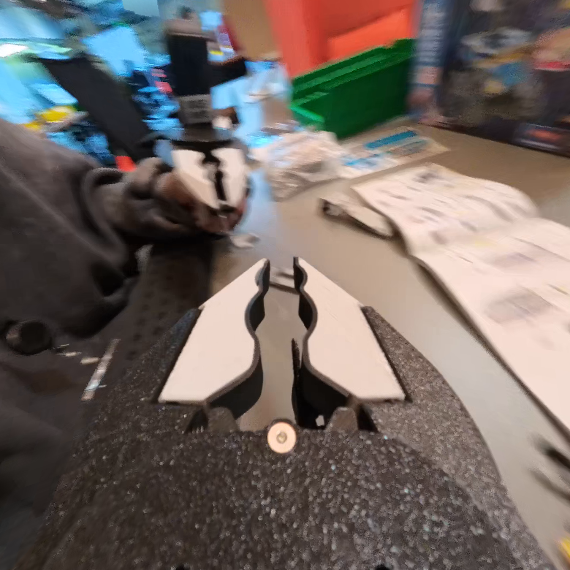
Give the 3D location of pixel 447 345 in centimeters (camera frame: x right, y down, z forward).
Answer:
(13.3, 4.9, 19.5)

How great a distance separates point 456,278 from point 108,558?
0.262m

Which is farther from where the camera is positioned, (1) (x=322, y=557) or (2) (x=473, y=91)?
(2) (x=473, y=91)

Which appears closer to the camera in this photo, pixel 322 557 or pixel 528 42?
pixel 322 557

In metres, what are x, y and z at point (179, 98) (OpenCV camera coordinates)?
(-0.110, -0.194, 0.249)

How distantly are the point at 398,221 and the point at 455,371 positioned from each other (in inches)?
6.54

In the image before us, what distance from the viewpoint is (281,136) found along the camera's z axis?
539 millimetres

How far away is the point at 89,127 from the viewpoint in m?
3.266

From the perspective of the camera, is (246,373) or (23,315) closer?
(246,373)

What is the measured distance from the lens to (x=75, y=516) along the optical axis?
0.044 m

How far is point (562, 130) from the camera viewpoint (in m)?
0.298

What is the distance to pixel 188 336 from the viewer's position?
8.2 cm

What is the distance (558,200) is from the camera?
26.6 cm

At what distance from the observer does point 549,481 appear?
133 mm

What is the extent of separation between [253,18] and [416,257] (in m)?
1.204

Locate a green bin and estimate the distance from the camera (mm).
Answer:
[354, 95], 460 mm

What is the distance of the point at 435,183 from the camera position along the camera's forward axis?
326mm

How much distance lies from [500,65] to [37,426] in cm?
65.6
